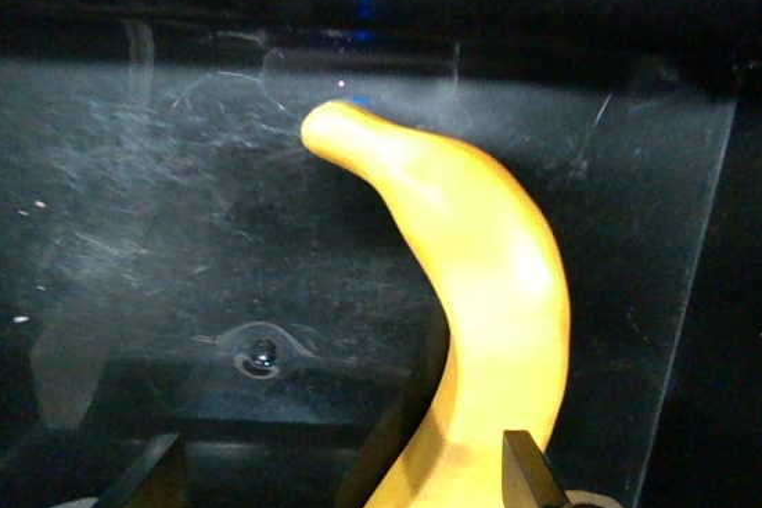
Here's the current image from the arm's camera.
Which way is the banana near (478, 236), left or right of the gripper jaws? Right, judging by the image.
